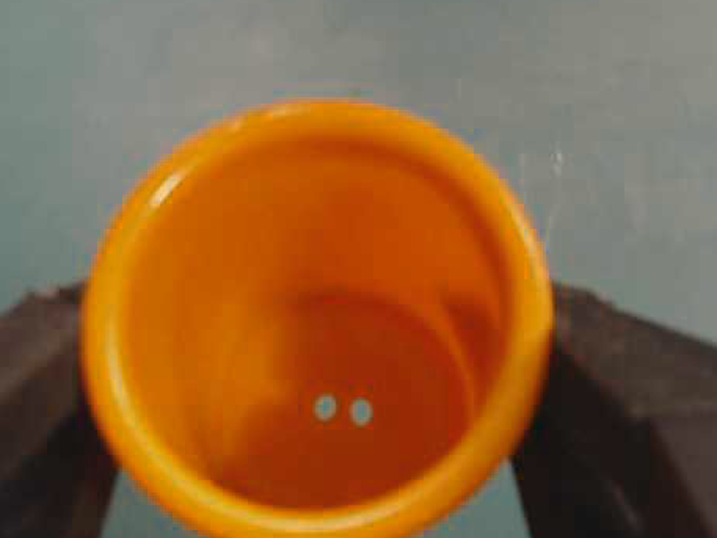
[request] What's the distance to the spot at (47, 251) from the camera position, in cm?
[reply] 22.7
[request] What's the distance from my viewpoint to the spot at (686, 119), in cm?
[reply] 23.7
[request] Out of the spot at (553, 115) and the spot at (703, 425), which is closer in?
[reply] spot at (703, 425)
[request] how far apart the spot at (672, 370) and the spot at (47, 251)
In cm, please.
[reply] 16.8
[request] Depth to the spot at (672, 370), please. In cm, please.
[reply] 9.2
[request] Quick one: depth of the spot at (275, 87), in cm?
[reply] 24.5
[request] Let me know the depth of the spot at (327, 35). In cm, please.
[reply] 25.1
